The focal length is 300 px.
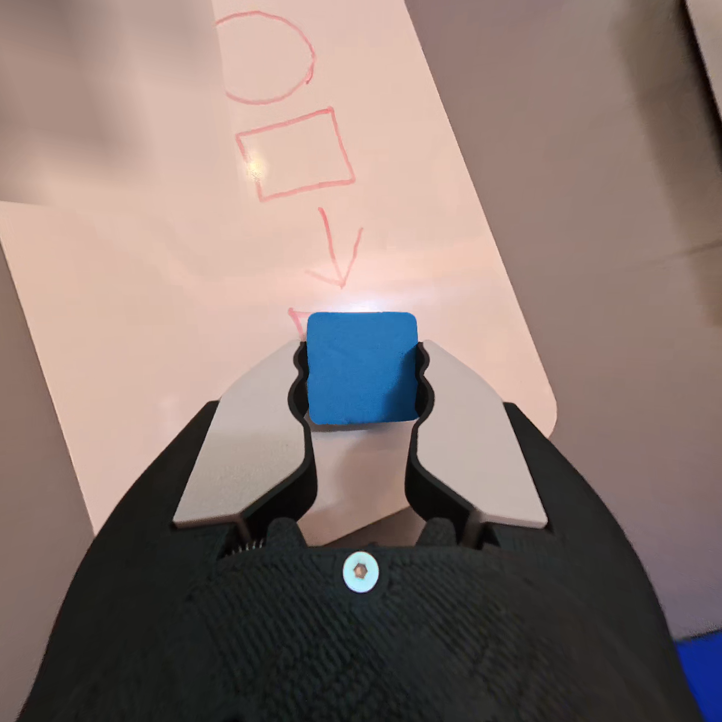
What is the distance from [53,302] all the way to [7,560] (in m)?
0.109

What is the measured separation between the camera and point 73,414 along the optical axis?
0.435 ft

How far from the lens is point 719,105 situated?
0.679 feet

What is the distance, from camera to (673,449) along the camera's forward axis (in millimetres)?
181

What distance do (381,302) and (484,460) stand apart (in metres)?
0.104

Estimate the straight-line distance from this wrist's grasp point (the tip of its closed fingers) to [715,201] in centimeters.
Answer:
26.7

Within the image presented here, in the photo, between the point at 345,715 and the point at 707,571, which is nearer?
the point at 345,715

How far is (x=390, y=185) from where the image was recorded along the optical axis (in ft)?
0.549

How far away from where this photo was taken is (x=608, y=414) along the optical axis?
0.176 meters

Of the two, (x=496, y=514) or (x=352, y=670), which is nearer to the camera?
(x=352, y=670)

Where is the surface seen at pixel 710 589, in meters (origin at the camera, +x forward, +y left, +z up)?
(0.175, -0.202, -0.132)

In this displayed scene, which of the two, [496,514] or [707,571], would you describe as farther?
[707,571]

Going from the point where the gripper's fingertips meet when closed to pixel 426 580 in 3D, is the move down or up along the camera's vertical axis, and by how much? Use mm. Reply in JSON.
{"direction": "down", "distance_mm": 43}

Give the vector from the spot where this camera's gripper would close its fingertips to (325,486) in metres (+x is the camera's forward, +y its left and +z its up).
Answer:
(0.001, 0.018, -0.068)

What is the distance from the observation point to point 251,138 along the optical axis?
157 mm

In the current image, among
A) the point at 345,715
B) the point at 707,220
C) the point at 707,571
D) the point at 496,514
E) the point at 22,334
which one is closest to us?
the point at 345,715

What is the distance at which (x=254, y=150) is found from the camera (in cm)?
15.7

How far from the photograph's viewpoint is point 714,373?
191mm

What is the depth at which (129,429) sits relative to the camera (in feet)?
0.445

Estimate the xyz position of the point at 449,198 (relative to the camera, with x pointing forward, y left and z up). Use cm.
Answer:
(17.2, -5.1, 9.3)

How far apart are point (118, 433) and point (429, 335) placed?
0.154 meters

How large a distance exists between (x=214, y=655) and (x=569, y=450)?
188 mm

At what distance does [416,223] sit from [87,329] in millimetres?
169

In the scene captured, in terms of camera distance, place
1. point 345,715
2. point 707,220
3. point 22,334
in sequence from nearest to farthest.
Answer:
point 345,715 < point 22,334 < point 707,220

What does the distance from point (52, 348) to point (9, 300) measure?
0.027 metres

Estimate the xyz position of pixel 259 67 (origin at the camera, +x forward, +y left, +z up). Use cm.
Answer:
(16.1, 5.4, 15.6)

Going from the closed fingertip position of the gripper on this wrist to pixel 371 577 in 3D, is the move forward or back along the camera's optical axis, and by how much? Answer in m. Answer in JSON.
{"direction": "back", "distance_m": 0.094}
